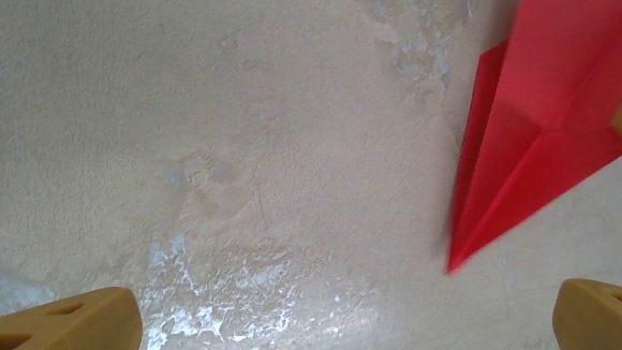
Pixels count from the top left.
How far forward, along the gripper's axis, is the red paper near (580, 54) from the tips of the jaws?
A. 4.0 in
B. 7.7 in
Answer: B. 7.7 in
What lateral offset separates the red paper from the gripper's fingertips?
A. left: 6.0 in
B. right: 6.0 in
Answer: B. right: 6.0 in
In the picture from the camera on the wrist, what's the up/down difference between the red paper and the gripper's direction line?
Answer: up: 0.4 in
